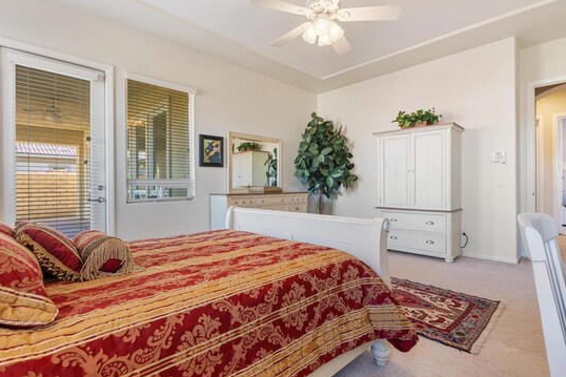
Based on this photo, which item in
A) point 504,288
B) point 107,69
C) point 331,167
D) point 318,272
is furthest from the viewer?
point 331,167

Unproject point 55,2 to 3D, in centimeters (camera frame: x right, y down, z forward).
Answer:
(-223, -183, 305)

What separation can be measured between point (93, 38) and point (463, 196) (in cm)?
491

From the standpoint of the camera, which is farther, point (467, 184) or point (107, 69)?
point (467, 184)

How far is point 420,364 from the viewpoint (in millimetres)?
1693

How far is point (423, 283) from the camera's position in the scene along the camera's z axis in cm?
297

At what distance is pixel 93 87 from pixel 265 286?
3275mm

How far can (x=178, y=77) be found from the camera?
12.9ft

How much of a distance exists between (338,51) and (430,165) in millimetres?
1983

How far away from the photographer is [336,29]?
2551 millimetres

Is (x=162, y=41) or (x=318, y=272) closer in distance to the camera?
(x=318, y=272)

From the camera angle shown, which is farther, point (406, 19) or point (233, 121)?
point (233, 121)

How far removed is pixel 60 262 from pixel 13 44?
273 centimetres

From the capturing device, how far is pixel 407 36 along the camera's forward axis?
362cm

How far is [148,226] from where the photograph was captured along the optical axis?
12.1ft

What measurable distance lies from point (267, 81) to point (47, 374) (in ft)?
15.8

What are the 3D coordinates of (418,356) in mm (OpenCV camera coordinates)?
(815, 1012, 1773)

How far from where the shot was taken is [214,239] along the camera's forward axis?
2.08 m

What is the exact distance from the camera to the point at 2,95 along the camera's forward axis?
283cm

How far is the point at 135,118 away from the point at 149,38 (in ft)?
3.25

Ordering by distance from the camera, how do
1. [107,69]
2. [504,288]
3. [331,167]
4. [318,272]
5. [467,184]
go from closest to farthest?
1. [318,272]
2. [504,288]
3. [107,69]
4. [467,184]
5. [331,167]

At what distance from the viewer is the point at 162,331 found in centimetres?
90

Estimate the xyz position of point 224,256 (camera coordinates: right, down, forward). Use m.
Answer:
(-0.31, 0.36, 1.61)
